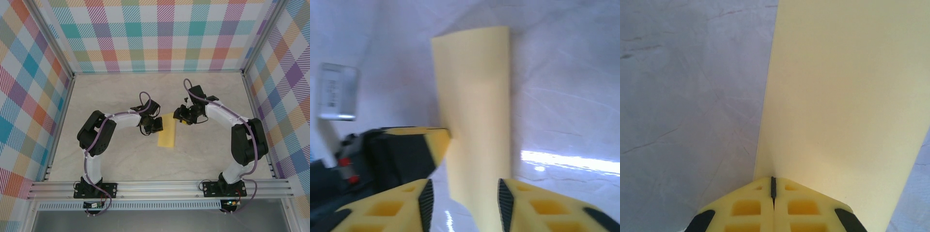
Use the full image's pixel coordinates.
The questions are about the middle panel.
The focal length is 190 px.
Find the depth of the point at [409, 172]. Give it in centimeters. About 16.8 centimeters
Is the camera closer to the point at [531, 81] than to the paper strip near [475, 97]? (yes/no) Yes
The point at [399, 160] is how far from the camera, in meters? About 0.163 meters
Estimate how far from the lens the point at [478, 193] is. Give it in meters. About 0.217 meters
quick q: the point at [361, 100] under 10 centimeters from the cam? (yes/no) No
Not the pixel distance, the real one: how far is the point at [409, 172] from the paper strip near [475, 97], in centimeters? About 9.0 centimeters
